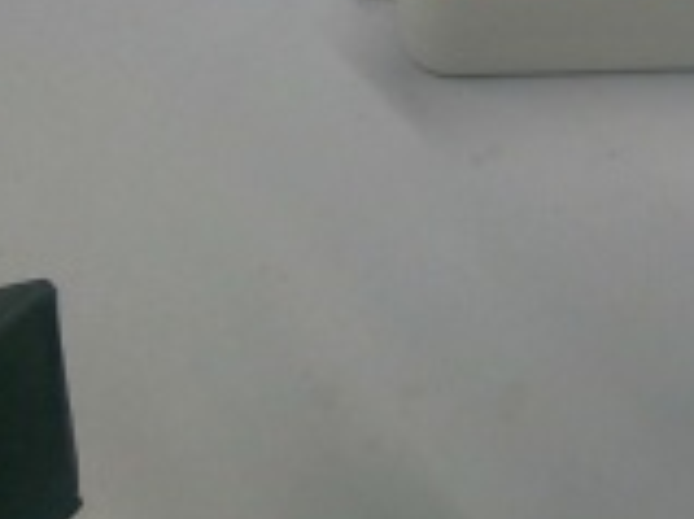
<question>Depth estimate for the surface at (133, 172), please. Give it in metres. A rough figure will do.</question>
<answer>about 0.20 m</answer>
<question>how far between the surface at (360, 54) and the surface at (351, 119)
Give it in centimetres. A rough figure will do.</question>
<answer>about 2 cm</answer>
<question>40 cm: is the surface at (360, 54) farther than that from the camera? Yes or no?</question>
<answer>no</answer>
